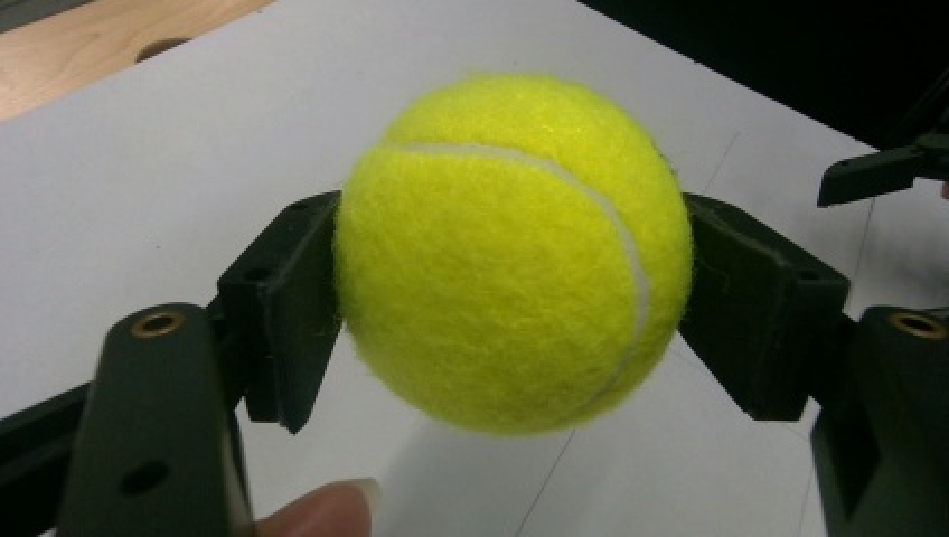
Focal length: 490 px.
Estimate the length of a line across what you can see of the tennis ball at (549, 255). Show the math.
Real span: about 6.6 cm
Edge pixels: (336, 255), (690, 255)
Apparent span = 690 - 336 = 354 px
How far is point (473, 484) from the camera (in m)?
0.18
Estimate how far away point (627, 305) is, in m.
0.08
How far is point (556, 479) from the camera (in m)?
0.18
